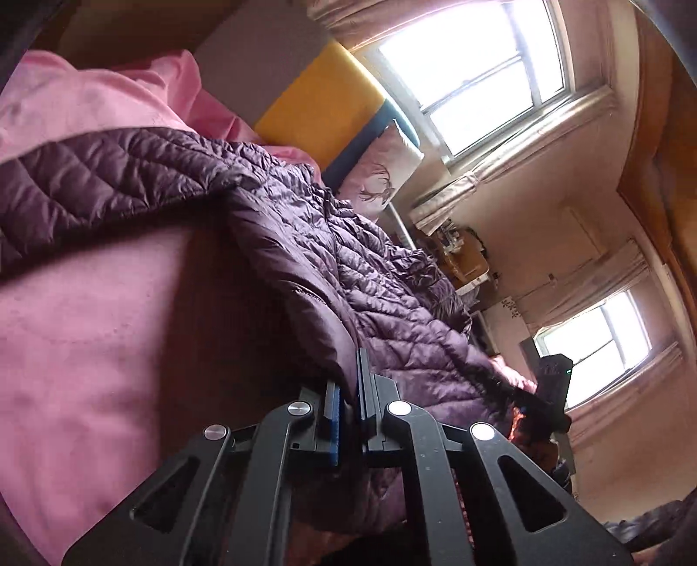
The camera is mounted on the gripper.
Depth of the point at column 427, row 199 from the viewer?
About 1.97 m.

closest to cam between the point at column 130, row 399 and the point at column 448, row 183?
The point at column 130, row 399 is the nearer one.

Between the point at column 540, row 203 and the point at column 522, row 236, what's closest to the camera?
The point at column 540, row 203.

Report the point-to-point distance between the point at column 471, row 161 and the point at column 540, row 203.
Around 1.37 m, point to point.

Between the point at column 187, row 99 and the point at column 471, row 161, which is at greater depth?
That's the point at column 471, row 161.

